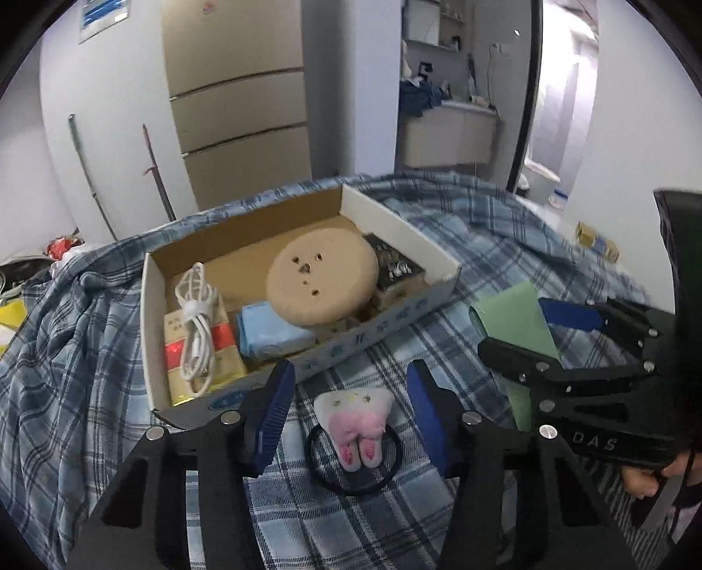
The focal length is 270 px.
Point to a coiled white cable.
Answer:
(197, 320)

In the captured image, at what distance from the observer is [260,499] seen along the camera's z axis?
0.384 ft

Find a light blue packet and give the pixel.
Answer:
(267, 333)

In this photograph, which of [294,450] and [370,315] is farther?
[370,315]

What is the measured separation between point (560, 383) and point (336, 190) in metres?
0.292

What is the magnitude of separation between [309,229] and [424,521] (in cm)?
29.7

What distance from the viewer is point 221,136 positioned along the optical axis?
81.3cm

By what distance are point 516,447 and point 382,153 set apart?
1425mm

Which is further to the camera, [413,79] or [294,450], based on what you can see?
[413,79]

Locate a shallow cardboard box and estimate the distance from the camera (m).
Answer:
[395, 219], 0.254 m

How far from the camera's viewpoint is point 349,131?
45.10 inches

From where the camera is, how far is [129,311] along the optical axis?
21.9 cm

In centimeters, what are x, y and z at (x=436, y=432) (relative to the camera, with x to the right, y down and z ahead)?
(2.6, 4.1, 7.1)

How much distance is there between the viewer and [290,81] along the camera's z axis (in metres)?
0.774

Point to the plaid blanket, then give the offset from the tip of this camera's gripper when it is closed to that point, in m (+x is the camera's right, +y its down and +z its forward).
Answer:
(460,246), offset (0.127, -0.092, 0.158)

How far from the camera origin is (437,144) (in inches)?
51.80

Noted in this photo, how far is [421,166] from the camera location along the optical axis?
4.597 ft

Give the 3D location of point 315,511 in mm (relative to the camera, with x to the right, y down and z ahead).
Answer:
(-19, 118, 112)

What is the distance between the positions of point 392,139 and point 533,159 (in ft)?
6.277

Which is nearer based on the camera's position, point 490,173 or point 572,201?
point 572,201

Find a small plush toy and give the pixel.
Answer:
[354,423]

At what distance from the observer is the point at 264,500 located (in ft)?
0.383

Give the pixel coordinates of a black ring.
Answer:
(315, 474)
